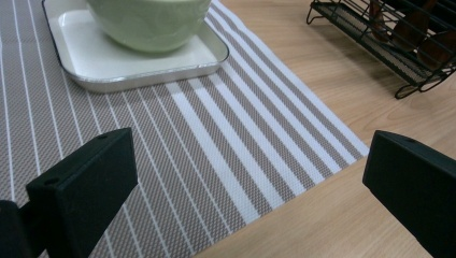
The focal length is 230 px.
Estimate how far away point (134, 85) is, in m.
0.195
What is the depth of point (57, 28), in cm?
22.2
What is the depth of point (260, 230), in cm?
15.0
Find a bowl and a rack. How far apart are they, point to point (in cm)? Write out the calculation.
Bowl: pixel (147, 24), depth ≈ 18.9 cm
Rack: pixel (409, 59), depth ≈ 33.2 cm
Difference across the image ≈ 32.7 cm
Depth difference = 33.2 − 18.9 = 14.3 cm
Distance = √(difference across the image² + depth difference²) = √(32.7² + 14.3²) = 35.7 cm
